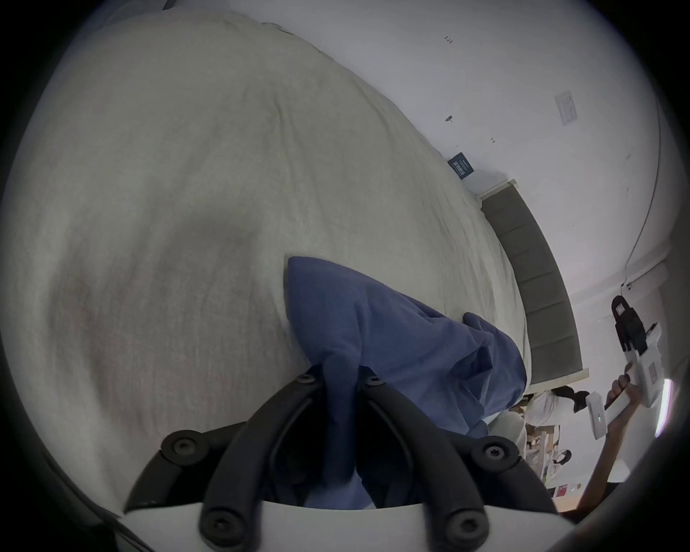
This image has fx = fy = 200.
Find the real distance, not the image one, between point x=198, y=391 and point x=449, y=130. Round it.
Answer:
around 128 cm
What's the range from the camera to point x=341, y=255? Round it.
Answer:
around 14 cm
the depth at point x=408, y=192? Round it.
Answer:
around 28 cm
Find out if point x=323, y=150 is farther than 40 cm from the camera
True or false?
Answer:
false
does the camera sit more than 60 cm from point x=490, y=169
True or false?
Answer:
true
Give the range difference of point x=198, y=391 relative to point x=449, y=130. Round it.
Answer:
around -75 cm
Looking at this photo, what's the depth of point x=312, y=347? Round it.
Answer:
around 10 cm
